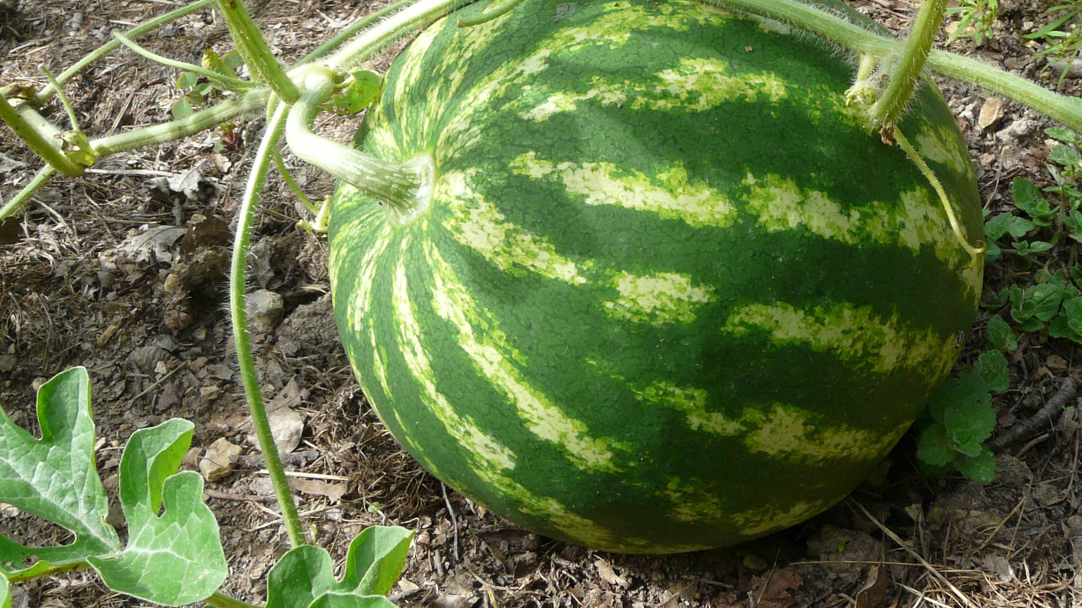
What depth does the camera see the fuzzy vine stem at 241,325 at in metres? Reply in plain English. Roughly 0.490 metres.
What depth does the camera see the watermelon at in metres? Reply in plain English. Roughly 0.430 metres.
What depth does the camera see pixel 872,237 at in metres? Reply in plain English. Roughly 0.447 metres.
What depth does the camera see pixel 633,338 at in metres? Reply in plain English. Roughly 0.431 metres.
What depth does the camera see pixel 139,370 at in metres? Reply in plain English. Roughly 0.630 metres.
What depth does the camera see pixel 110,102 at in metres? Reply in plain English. Roughly 0.741 metres.
